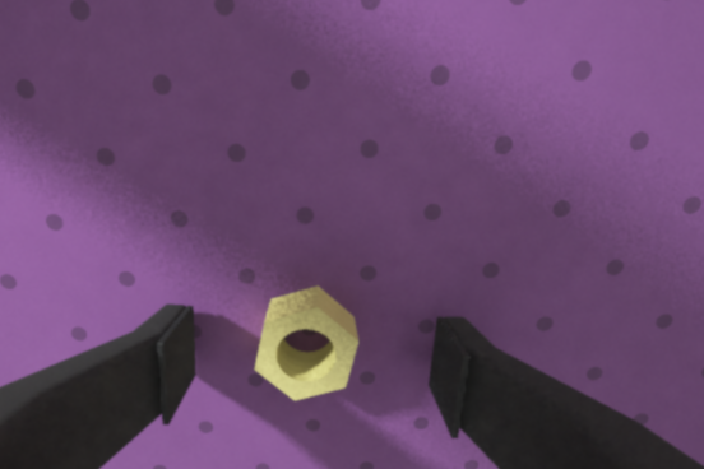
The surface at [135, 463], left of the hand or right of it?
left
The surface at [648, 376] left of the gripper?
No
Which is closest to the gripper fingers — the surface at [336, 442] or the nut?
nut
i need the depth for the surface at [135, 463]
Report lengths in cm. Round it. Number only.
12
